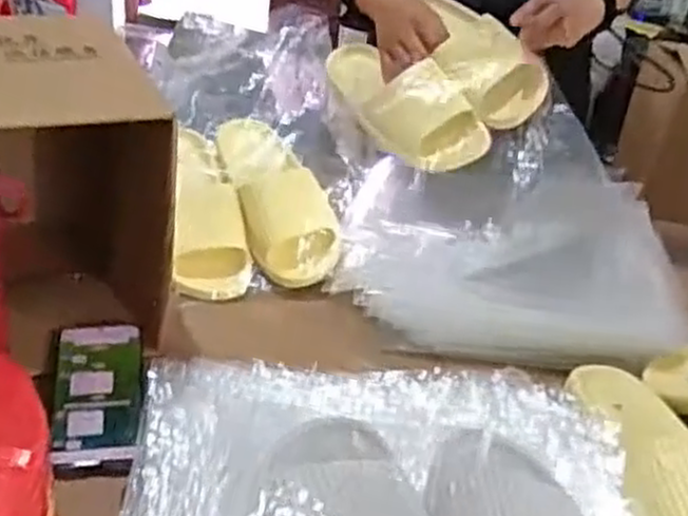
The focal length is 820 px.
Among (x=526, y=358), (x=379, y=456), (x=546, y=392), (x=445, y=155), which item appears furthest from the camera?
(x=445, y=155)

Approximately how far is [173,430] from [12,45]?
408 mm

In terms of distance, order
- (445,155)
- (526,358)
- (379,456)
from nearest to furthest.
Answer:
1. (379,456)
2. (526,358)
3. (445,155)

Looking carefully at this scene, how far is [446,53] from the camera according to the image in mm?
1024

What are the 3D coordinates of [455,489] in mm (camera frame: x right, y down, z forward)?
(73, 152, 548)

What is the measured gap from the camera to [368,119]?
105.0 centimetres

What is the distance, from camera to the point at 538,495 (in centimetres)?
57.3

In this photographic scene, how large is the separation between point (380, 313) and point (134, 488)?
1.114 ft

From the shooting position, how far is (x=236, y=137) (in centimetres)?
93.6

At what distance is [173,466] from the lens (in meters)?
0.573

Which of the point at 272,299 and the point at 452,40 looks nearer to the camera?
the point at 272,299

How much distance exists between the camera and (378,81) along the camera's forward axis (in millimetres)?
1055

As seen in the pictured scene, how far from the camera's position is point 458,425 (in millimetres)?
647

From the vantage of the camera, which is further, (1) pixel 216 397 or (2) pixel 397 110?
(2) pixel 397 110

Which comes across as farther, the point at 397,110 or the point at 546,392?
the point at 397,110

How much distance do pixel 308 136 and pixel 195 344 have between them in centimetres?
49.1

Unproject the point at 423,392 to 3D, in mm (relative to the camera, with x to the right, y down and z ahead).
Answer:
(66, 111, 689)

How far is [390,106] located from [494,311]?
30.4cm

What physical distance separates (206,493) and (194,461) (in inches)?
1.01

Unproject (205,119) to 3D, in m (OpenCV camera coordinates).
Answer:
(-0.183, -0.182, 1.071)

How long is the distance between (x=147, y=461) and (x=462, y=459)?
221 mm

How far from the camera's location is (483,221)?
940 millimetres

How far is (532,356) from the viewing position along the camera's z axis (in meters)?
0.813
